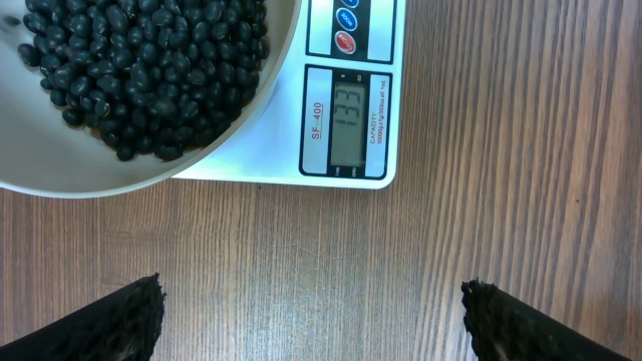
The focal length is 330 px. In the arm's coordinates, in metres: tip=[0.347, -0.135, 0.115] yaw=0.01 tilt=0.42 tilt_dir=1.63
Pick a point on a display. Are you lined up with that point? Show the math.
Display: at (346, 154)
Going straight down, the gripper lands at: (323, 225)
Error right in the image ≈ 0.014 m
Error up in the image ≈ 0.047 m
Image right, in the arm's axes = (cos(yaw), sin(yaw)) = (cos(0.01), sin(0.01)) = (1.000, 0.010)
Image up, in the arm's axes = (-sin(yaw), cos(yaw)) = (-0.010, 1.000)
Move = error right × image right + error up × image up = 0.014 × (1.000, 0.010) + 0.047 × (-0.010, 1.000) = (0.014, 0.047) m
Goal = tip + move = (0.347, -0.135) + (0.014, 0.047) = (0.361, -0.088) m
Length of the move = √(0.014² + 0.047²) = 0.049 m
Lined up (within 0.02 m)? 0.049 ≥ 0.02, so no
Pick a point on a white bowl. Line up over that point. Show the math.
White bowl: at (58, 163)
Going straight down, the gripper lands at: (323, 225)
Error right in the image ≈ -0.119 m
Error up in the image ≈ 0.039 m
Image right, in the arm's axes = (cos(yaw), sin(yaw)) = (cos(0.01), sin(0.01)) = (1.000, 0.010)
Image up, in the arm's axes = (-sin(yaw), cos(yaw)) = (-0.010, 1.000)
Move = error right × image right + error up × image up = -0.119 × (1.000, 0.010) + 0.039 × (-0.010, 1.000) = (-0.119, 0.038) m
Goal = tip + move = (0.347, -0.135) + (-0.119, 0.038) = (0.228, -0.097) m
Length of the move = √((-0.119)² + 0.038²) = 0.125 m
Lined up already (within 0.02 m)? 0.125 ≥ 0.02, so no
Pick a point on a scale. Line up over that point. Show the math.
Scale: at (319, 141)
Going straight down, the gripper lands at: (323, 225)
Error right in the image ≈ -0.002 m
Error up in the image ≈ 0.055 m
Image right, in the arm's axes = (cos(yaw), sin(yaw)) = (cos(0.01), sin(0.01)) = (1.000, 0.010)
Image up, in the arm's axes = (-sin(yaw), cos(yaw)) = (-0.010, 1.000)
Move = error right × image right + error up × image up = -0.002 × (1.000, 0.010) + 0.055 × (-0.010, 1.000) = (-0.003, 0.055) m
Goal = tip + move = (0.347, -0.135) + (-0.003, 0.055) = (0.344, -0.080) m
Length of the move = √((-0.003)² + 0.055²) = 0.055 m
Lined up already (within 0.02 m)? 0.055 ≥ 0.02, so no
